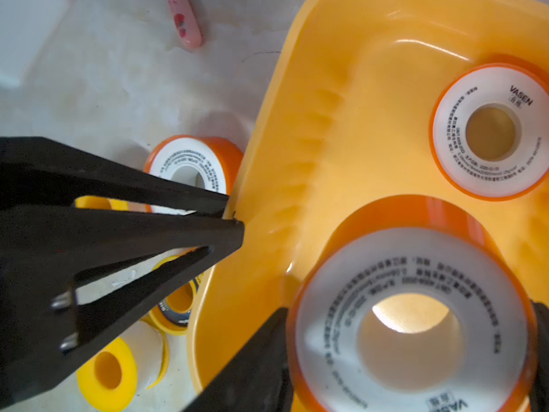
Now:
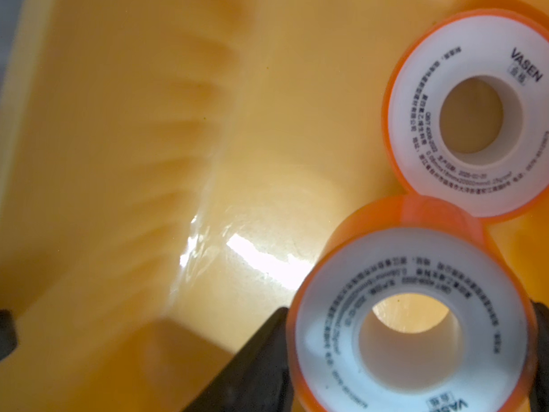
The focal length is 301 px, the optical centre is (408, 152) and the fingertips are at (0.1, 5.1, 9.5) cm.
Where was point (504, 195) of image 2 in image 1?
[512, 181]
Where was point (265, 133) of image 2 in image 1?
[357, 147]
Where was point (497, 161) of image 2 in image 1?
[506, 158]
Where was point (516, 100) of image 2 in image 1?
[516, 117]
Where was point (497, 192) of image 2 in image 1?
[507, 179]
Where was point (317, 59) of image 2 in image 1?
[389, 100]
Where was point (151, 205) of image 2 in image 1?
[291, 191]
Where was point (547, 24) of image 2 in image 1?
[533, 70]
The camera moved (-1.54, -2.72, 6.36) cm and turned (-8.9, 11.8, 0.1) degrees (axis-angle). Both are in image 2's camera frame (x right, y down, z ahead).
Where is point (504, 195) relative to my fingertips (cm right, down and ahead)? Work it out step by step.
Match in image 1: (512, 181)
Lens distortion: small
With the camera's turn undone = (512, 181) rotated by (8.9, -11.8, -0.1) degrees = (446, 134)
Parallax in y = 134 - 195 = -61 px
Pixels from centre = 134 - 152 = -18 px
Depth = (focal length * move down - pixels from centre * move ahead) / parallax = (301 * (-2.72) - (-18) * 6.36) / (-61) = (-818.72 - (-114.48)) / (-61) = -704.24 / (-61) = 11.5 cm
Right of the camera ≈ 3.7 cm
Down from the camera ≈ 1.5 cm
From the fingertips = (right, down, depth) - fingertips = (3.7, 1.5, 11.5) - (0.1, 5.1, 9.5) = (3.6, -3.6, 2.0) cm
Would the fingertips close on that exact spot? no
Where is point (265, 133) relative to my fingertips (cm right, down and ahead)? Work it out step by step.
Match in image 1: (357, 147)
Lens distortion: small
With the camera's turn undone = (357, 147) rotated by (8.9, -11.8, -0.1) degrees = (288, 98)
Parallax in y = 98 - 133 = -35 px
Pixels from centre = 98 - 152 = -54 px
Depth = (focal length * move down - pixels from centre * move ahead) / parallax = (301 * (-2.72) - (-54) * 6.36) / (-35) = (-818.72 - (-343.44)) / (-35) = -475.28 / (-35) = 13.6 cm
Right of the camera = (x - centre x) * depth / focal length = (265 - 408) * 13.6 / 301 = -6.5 cm
Down from the camera = (y - centre y) * depth / focal length = (133 - 152) * 13.6 / 301 = -0.9 cm
From the fingertips = (right, down, depth) - fingertips = (-6.5, -0.9, 13.6) - (0.1, 5.1, 9.5) = (-6.6, -6.0, 4.1) cm
Would the fingertips close on that exact spot? no
